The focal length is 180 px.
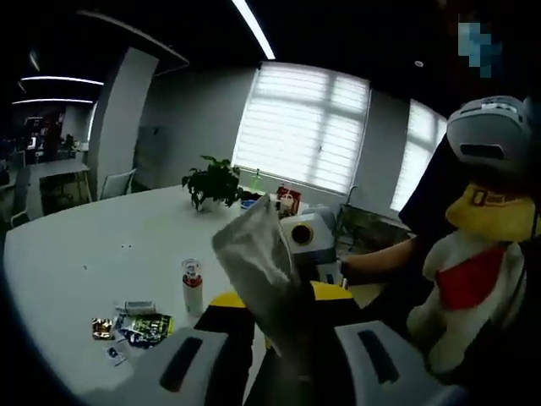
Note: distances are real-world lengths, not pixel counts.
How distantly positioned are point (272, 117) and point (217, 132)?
0.886 meters

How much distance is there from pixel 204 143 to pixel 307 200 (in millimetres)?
1817

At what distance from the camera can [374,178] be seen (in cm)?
214.7

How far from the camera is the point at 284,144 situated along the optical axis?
7.901 ft

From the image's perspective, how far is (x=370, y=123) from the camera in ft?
6.641

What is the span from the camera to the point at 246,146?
2.528 m

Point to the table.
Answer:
(77,261)

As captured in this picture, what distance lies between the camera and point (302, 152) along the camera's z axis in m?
2.380

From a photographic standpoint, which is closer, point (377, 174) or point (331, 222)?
point (331, 222)

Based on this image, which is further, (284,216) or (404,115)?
(404,115)

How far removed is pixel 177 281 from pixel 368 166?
2420mm

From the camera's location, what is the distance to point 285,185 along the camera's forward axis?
2.456m

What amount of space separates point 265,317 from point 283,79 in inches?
112.25

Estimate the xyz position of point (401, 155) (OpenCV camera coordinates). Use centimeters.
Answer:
(181.6, -67.8, 199.4)

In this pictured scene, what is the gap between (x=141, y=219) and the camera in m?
0.728

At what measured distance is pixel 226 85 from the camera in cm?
237.4

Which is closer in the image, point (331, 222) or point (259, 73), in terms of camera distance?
point (331, 222)

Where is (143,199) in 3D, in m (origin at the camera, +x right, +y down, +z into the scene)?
(-0.884, -0.026, 0.974)
